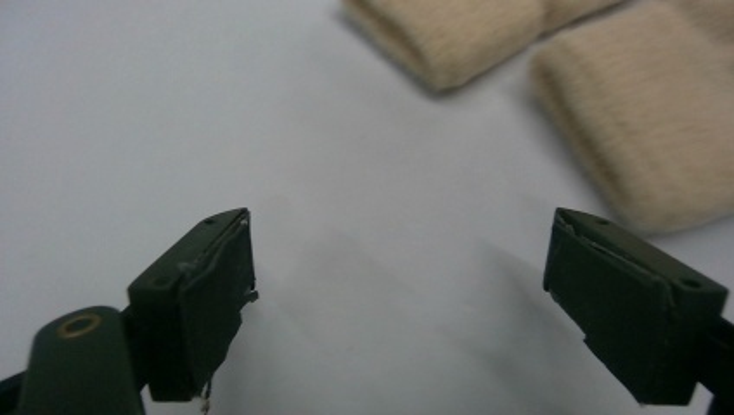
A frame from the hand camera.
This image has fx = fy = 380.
distance from camera to the glove cuffs at 639,130:
0.113 metres
larger camera distance point 146,296 or point 63,144:
point 63,144
camera distance point 549,312 minus point 591,260:
0.034 metres
point 591,260 to point 146,296 straight line:
0.084 metres
measured depth of point 322,139:
0.139 metres
point 431,153 z distance from camera:
0.135 metres
